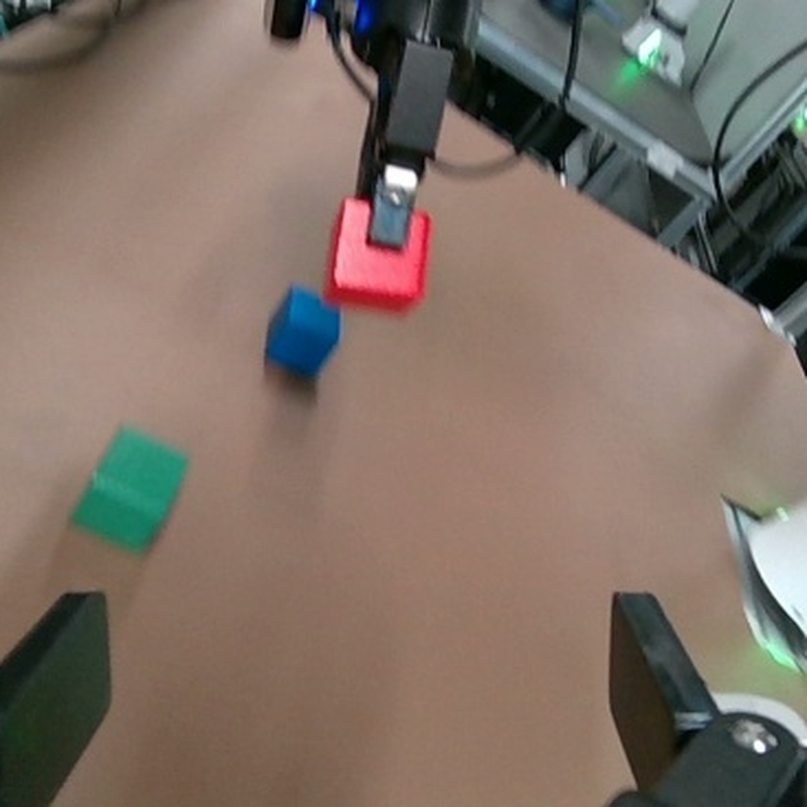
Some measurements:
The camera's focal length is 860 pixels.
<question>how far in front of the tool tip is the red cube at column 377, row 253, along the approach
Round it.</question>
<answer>0.34 m.</answer>
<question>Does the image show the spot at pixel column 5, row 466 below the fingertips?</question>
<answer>No.</answer>
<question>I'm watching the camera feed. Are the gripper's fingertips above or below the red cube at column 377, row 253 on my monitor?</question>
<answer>Below.</answer>
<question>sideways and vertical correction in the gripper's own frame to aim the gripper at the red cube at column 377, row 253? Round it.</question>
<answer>0.01 m to the left / 0.05 m up.</answer>
